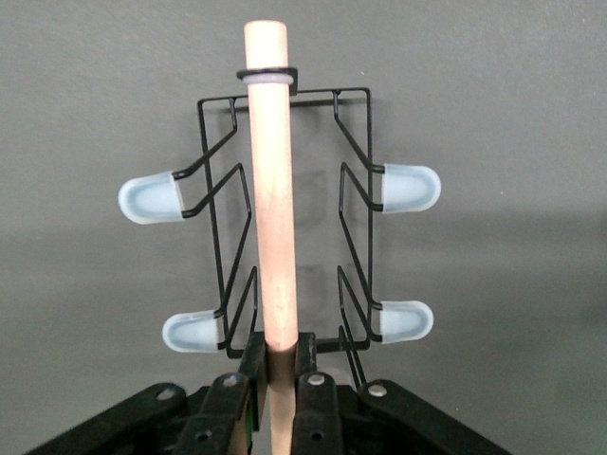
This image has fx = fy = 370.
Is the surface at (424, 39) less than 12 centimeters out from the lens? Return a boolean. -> False
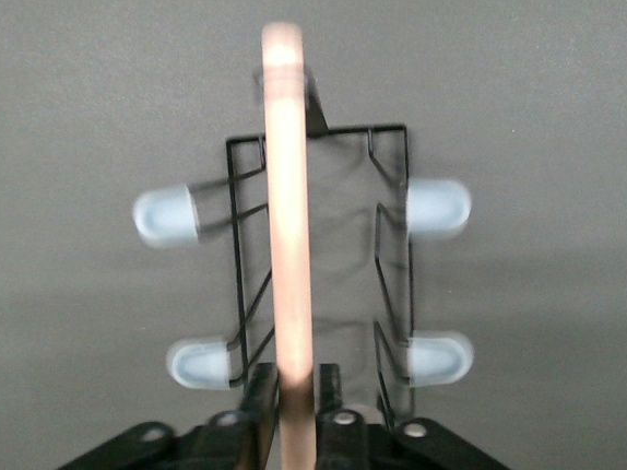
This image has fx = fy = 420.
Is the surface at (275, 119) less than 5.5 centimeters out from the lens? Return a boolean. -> False
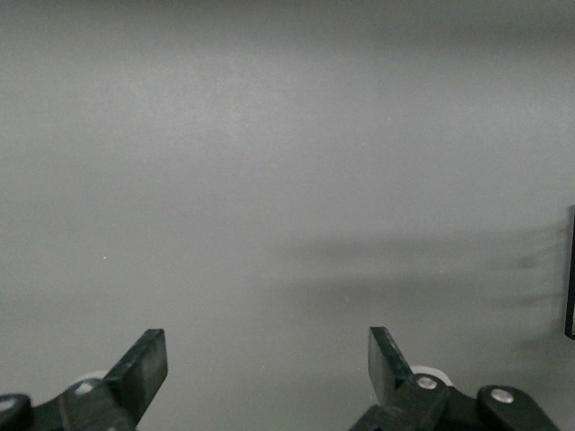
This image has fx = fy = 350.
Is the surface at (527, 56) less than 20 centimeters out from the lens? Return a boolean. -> False
